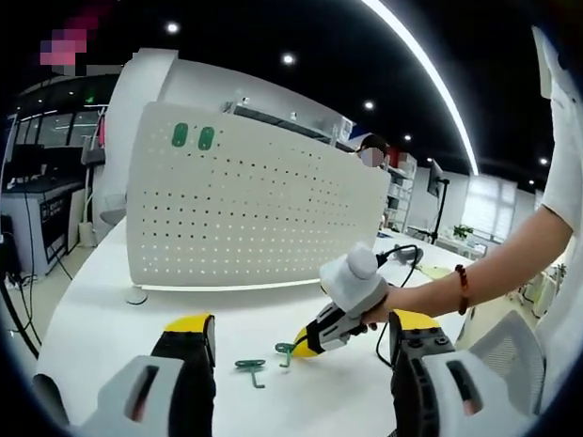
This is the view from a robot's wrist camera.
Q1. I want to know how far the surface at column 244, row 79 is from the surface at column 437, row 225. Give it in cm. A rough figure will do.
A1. 326 centimetres.

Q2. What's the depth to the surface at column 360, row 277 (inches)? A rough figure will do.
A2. 8 inches.

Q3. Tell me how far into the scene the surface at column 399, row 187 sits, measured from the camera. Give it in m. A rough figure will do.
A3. 4.01 metres.

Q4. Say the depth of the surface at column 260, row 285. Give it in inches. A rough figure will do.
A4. 19 inches.

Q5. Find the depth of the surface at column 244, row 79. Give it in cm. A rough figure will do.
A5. 241 centimetres.

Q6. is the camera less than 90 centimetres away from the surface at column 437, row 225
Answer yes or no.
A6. No.

